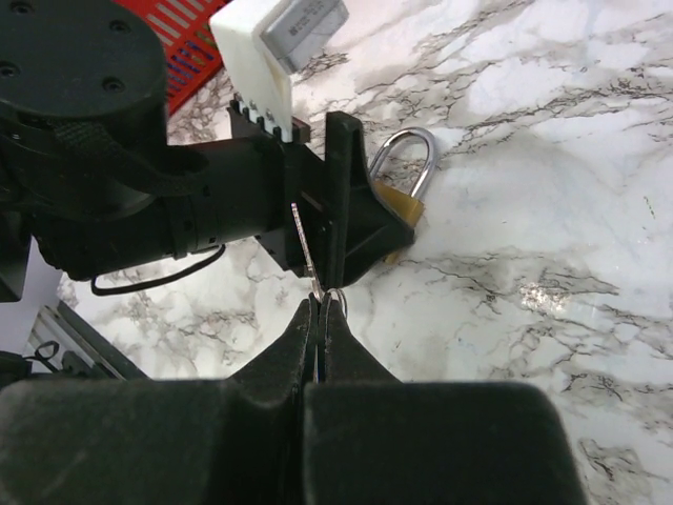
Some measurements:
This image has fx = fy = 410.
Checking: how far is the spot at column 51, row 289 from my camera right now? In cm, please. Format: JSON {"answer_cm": 75.6}
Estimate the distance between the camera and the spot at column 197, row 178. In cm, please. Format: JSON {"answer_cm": 19.3}
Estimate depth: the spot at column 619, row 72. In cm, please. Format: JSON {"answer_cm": 24.3}
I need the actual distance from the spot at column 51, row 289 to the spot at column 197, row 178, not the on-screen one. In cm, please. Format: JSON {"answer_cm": 73.8}
